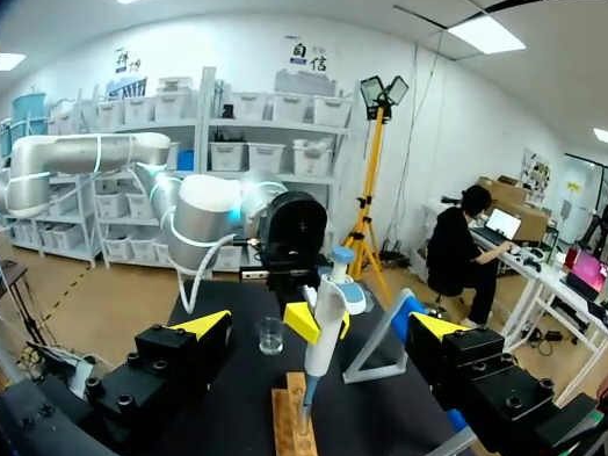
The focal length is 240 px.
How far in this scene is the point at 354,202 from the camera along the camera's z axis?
260.3 centimetres

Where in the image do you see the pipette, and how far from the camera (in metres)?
[323,330], 0.201 metres

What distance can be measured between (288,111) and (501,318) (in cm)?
272.6

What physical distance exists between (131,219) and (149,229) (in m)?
0.291

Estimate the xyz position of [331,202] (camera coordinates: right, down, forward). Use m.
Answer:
(0.274, -0.259, 2.461)

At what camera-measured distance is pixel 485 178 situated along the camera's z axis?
254.9 cm

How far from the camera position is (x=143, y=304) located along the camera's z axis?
63.97 inches

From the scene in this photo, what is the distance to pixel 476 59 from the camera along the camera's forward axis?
1820 millimetres

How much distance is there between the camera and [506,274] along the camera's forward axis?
2.532m

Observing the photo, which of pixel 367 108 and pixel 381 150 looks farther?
pixel 381 150

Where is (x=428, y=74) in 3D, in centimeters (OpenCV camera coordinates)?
(140.4, -179.1, 216.0)

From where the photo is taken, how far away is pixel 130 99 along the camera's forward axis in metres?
1.479

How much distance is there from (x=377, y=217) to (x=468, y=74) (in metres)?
2.319

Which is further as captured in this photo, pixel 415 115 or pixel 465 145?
pixel 465 145

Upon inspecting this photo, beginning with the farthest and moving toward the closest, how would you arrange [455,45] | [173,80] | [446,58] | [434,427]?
1. [446,58]
2. [455,45]
3. [173,80]
4. [434,427]

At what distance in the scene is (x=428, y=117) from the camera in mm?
2368

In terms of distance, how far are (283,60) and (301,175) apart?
122.8 centimetres

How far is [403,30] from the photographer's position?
1.781m
